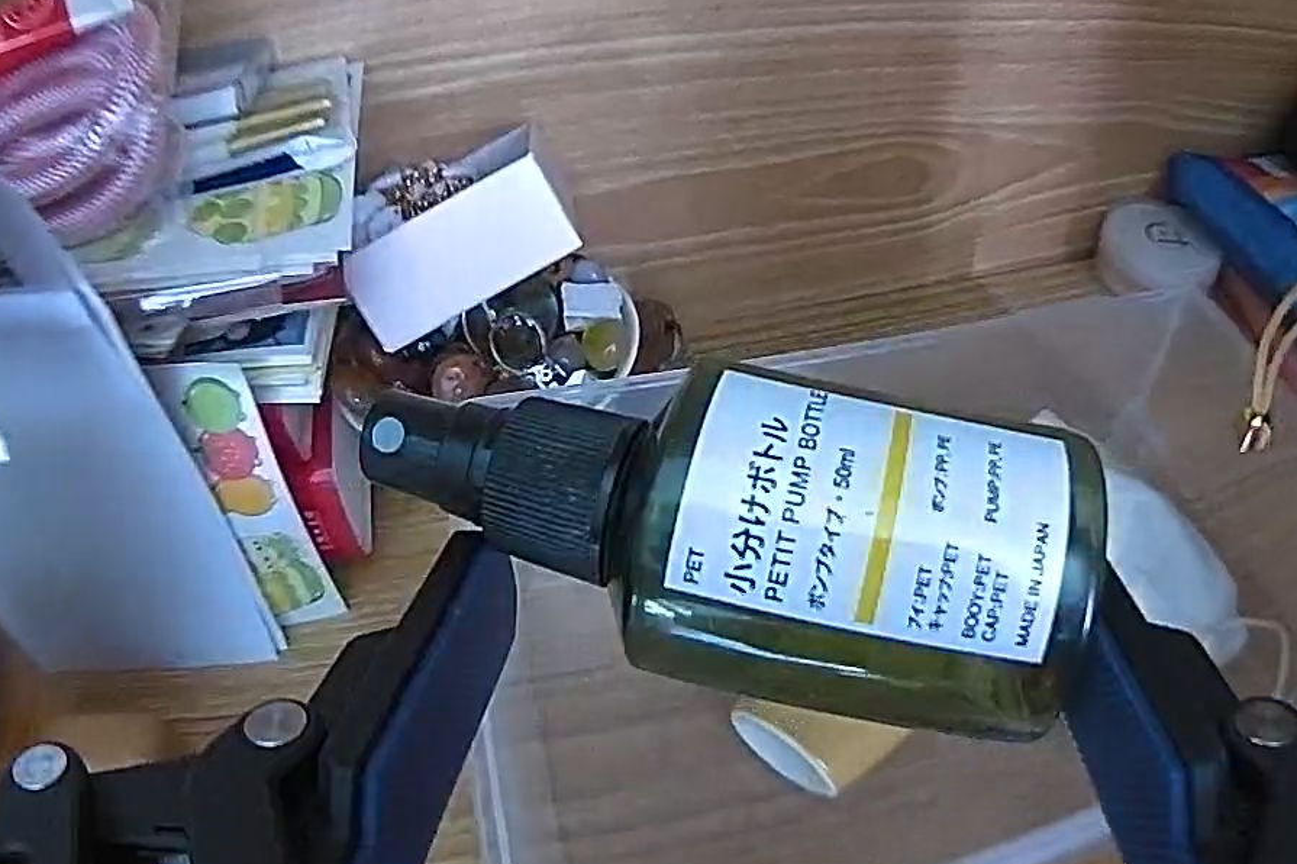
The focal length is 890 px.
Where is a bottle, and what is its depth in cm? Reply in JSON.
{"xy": [787, 540], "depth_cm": 9.0}
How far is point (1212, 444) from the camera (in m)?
0.292
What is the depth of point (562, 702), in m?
0.247
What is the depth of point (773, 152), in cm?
35.4
